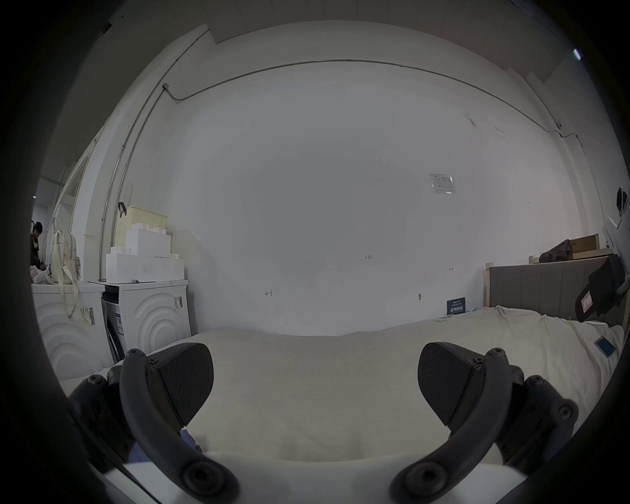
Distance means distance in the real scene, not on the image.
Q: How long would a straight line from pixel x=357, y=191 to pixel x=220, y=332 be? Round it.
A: 129 centimeters
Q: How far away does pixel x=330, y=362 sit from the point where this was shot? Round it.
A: 69 centimeters
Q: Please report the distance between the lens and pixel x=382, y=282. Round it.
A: 111 centimeters
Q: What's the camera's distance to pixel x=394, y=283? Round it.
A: 111 centimeters
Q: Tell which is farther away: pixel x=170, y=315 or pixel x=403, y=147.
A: pixel x=403, y=147
